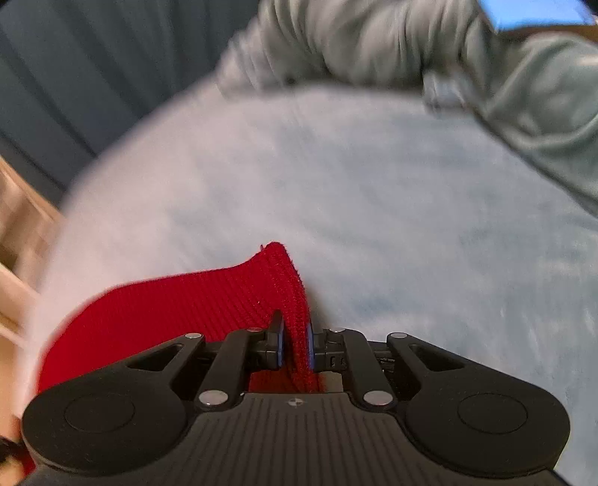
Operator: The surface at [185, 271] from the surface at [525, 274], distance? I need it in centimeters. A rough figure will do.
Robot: Around 35 centimeters.
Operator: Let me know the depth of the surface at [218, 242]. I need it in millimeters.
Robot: Around 325 millimeters.
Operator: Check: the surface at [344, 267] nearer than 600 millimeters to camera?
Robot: Yes.
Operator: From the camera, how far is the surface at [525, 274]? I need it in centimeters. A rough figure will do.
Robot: Around 16 centimeters.
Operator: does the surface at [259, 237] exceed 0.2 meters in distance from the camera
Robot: Yes.
